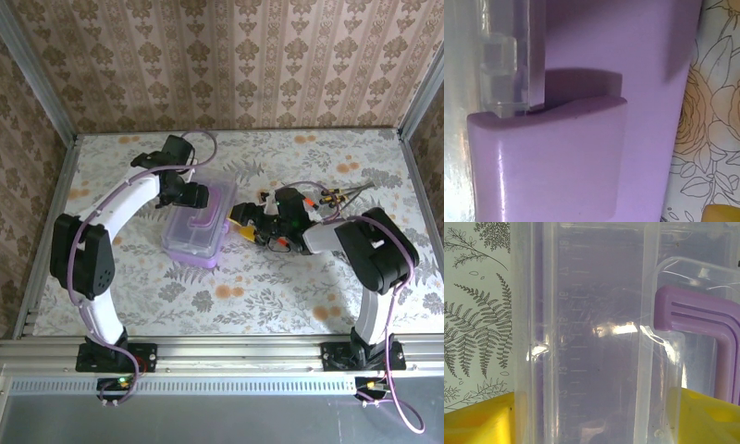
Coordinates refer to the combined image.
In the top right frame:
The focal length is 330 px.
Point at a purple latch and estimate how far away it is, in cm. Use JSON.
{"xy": [546, 172], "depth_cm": 8.7}
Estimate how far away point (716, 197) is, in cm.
12.5
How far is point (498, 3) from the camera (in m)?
0.073
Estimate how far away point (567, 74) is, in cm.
9.1
